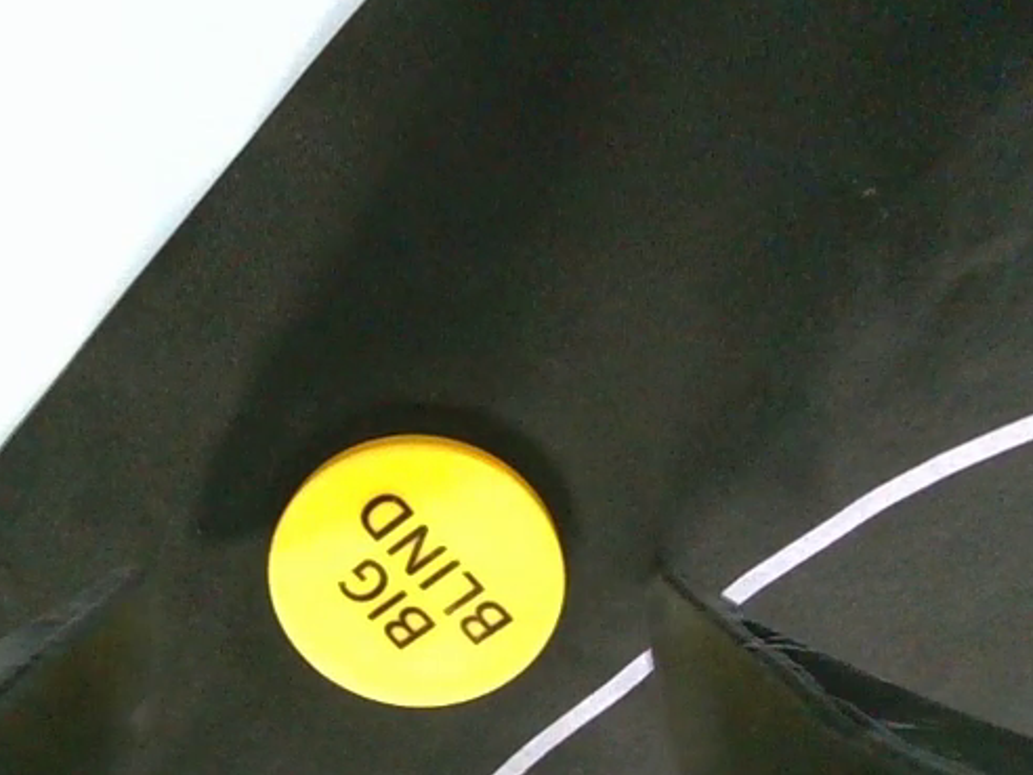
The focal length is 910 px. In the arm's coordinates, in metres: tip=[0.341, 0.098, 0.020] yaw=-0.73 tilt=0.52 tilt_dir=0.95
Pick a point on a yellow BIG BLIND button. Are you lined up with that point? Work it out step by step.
Yellow BIG BLIND button: at (416, 549)
Going straight down, the gripper lands at: (401, 581)
Gap right in the picture ≈ 0.003 m
Gap up in the picture ≈ 0.007 m
Picture right, in the arm's axes = (cos(yaw), sin(yaw)) = (cos(-0.73), sin(-0.73)) = (0.745, -0.667)
Picture up, in the arm's axes = (-sin(yaw), cos(yaw)) = (0.667, 0.745)
Move = gap right · picture right + gap up · picture up = 0.003 · (0.745, -0.667) + 0.007 · (0.667, 0.745) = (0.007, 0.003) m
New position = tip + move = (0.341, 0.098) + (0.007, 0.003) = (0.348, 0.101) m
Distance to move = √(0.007² + 0.003²) = 0.008 m
Lined up (within 0.02 m)? 0.008 < 0.02, so yes
